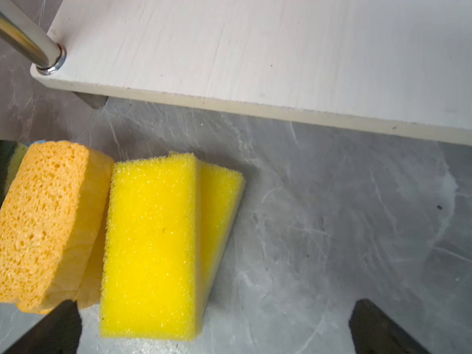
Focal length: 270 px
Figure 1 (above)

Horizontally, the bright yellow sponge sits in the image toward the left.
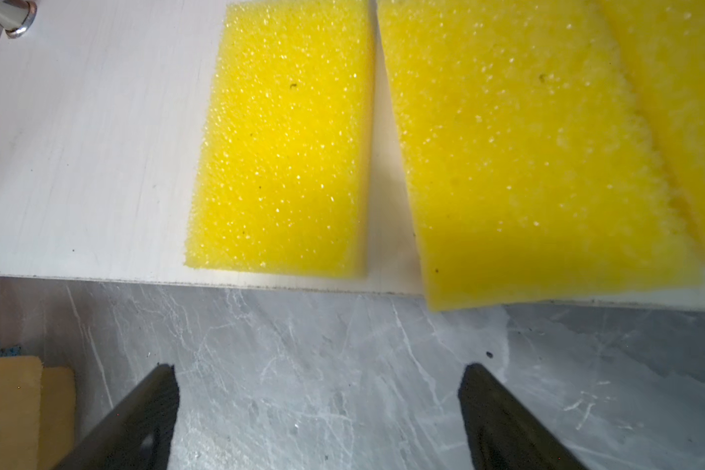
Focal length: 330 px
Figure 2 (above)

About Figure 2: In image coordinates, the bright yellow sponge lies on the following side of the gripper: right.
